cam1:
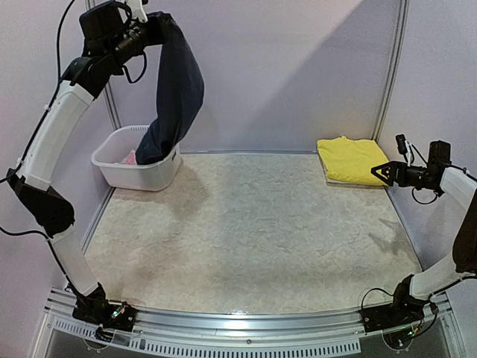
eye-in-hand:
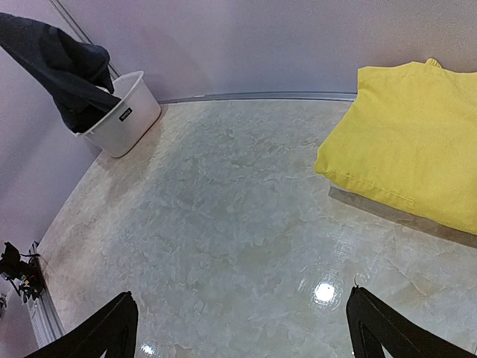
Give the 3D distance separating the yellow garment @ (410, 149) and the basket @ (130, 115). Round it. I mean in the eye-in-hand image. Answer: 70cm
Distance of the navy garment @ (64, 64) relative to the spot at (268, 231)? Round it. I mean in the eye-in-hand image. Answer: About 63cm apart.
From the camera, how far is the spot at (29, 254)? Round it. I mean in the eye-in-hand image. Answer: 73cm.
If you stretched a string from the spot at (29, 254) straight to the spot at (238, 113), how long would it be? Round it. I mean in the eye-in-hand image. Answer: My estimate is 95cm.
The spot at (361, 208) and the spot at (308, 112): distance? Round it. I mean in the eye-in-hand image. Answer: It's about 24cm.
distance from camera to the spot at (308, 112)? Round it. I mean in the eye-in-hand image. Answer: The spot at (308, 112) sits about 47cm away.
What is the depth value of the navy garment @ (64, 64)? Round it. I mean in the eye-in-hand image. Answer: That's 50cm.
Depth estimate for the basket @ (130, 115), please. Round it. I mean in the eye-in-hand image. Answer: Approximately 69cm.
